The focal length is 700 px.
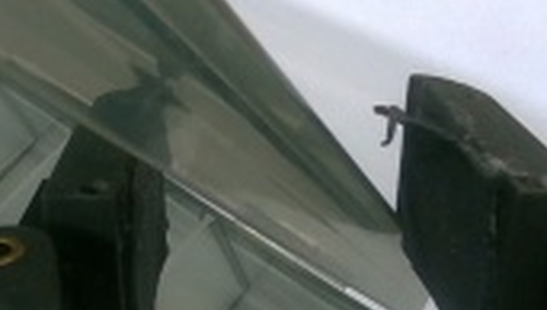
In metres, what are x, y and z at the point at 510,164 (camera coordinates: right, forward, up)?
(0.028, 0.083, -0.001)

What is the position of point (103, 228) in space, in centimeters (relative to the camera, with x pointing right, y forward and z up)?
(-1.9, 7.7, -0.8)

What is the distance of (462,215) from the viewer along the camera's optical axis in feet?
0.291

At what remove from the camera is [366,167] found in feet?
0.697

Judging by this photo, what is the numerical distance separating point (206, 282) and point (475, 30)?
0.124m

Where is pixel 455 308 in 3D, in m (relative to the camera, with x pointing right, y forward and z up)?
(0.023, 0.091, -0.020)

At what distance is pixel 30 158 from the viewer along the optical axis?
0.774ft

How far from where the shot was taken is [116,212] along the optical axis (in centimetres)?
7.8

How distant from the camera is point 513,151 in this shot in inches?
3.39

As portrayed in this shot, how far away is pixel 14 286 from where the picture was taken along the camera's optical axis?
6.8 centimetres

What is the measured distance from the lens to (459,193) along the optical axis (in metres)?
0.089

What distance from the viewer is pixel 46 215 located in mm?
78

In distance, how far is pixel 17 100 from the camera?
0.225 m
